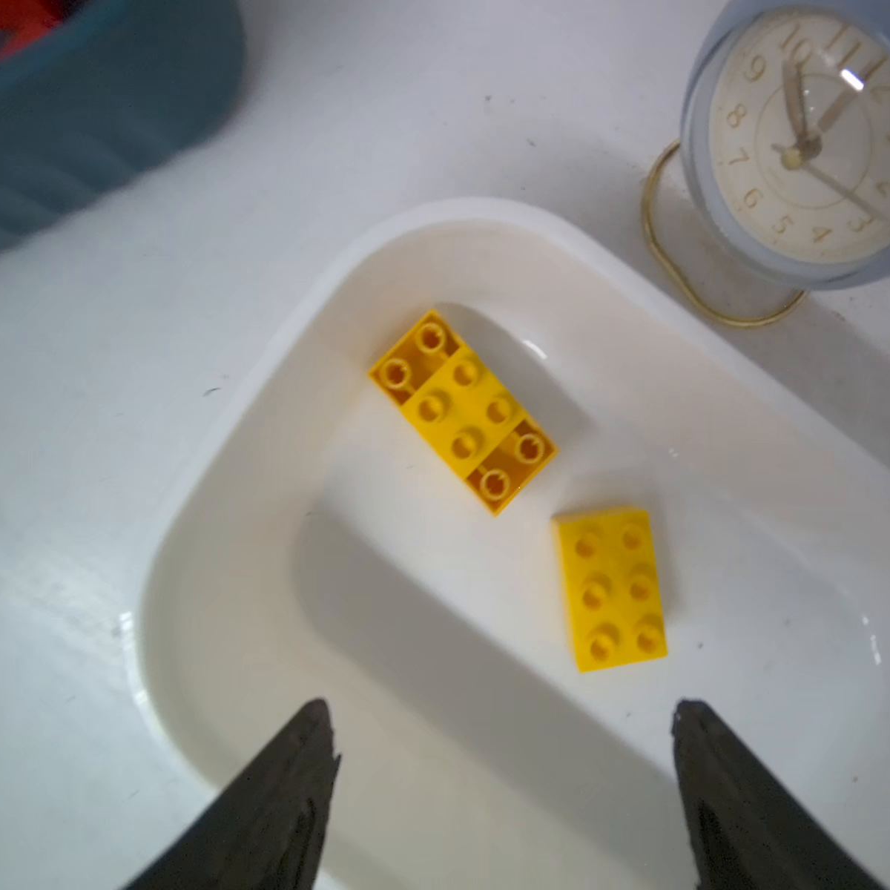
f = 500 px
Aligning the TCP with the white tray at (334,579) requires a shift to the left.
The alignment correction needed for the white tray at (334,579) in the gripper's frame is 2.3 inches to the left and 1.5 inches down.
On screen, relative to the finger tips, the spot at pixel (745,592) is higher.
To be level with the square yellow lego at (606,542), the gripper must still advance 3.0 inches.
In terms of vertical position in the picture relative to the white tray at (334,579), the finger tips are further down.
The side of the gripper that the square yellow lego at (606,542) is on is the right.
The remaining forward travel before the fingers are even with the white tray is 3.3 inches.
